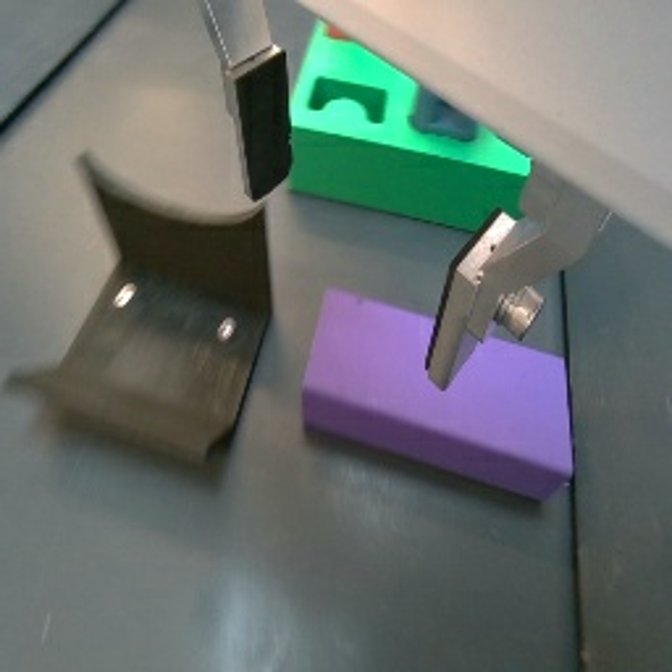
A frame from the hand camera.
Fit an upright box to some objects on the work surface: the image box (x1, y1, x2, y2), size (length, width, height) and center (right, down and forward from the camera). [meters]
1. purple block: [302, 289, 572, 499]; [0.148, 0.060, 0.035]; [0.058, 0.028, 0.253] m
2. black metal bracket: [10, 155, 270, 462]; [0.119, 0.104, 0.062]; [-0.112, -0.003, 0.247] m

